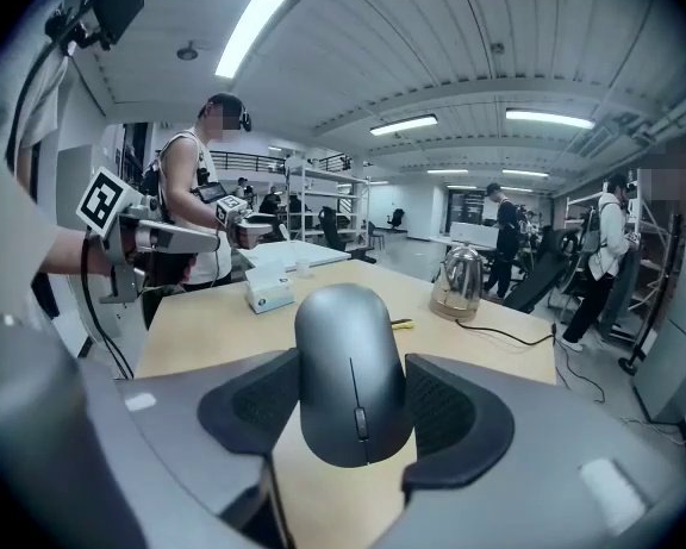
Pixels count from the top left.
Which of the spot at x=421, y=154 and the spot at x=426, y=329 is at the greater distance from the camera?
Answer: The spot at x=421, y=154.
How far into the scene is the spot at x=294, y=229, counting from the camera?
Answer: About 373 centimeters.
Tell me how much more distant the spot at x=331, y=179 is than the spot at x=275, y=264.
Answer: About 297 centimeters.
Depth to the spot at x=219, y=162, please.
Answer: About 530 centimeters.
Estimate depth: the spot at x=365, y=154.
Answer: About 406 centimeters.
